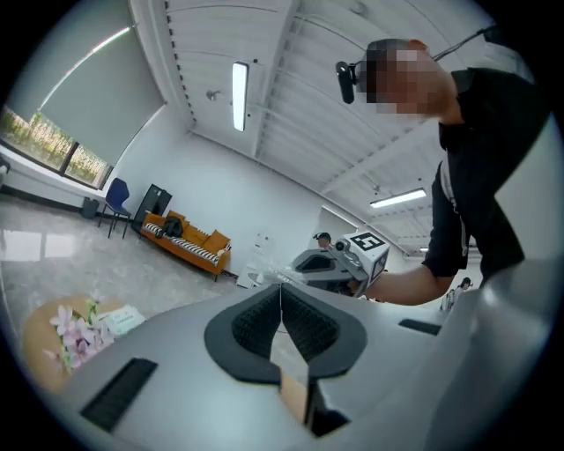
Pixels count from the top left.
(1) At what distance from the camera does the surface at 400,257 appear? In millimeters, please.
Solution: 4298 mm
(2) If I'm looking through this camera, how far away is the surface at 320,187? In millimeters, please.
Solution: 3395 mm
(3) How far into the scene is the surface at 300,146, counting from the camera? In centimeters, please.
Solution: 241 cm
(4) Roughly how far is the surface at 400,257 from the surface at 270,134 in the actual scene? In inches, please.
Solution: 251 in
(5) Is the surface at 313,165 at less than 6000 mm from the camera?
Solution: Yes
